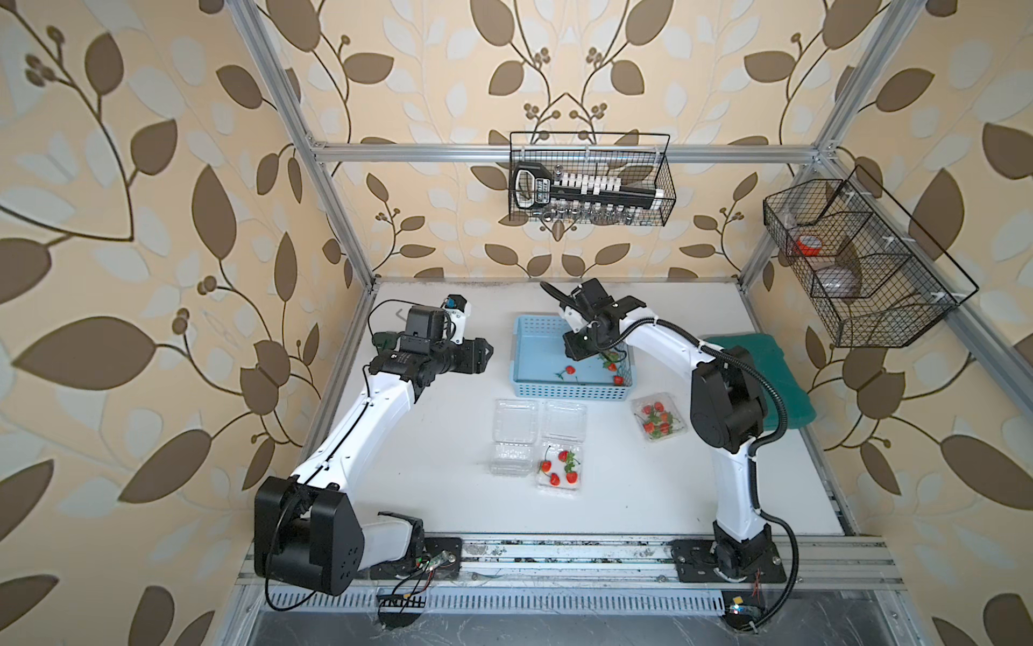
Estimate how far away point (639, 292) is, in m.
1.25
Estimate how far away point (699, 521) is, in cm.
80.5
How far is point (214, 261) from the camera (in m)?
0.69
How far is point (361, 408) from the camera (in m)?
0.51
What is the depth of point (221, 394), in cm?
71.0
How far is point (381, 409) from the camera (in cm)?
51.5
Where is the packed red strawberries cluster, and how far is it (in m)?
(659, 424), 0.925 m
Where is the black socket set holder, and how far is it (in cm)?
(570, 197), 86.7 cm
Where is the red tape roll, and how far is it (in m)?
(811, 251), 0.842 m
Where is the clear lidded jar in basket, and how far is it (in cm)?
(826, 279), 73.5 cm
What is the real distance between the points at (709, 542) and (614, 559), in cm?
18.7
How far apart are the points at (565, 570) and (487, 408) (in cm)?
37.2
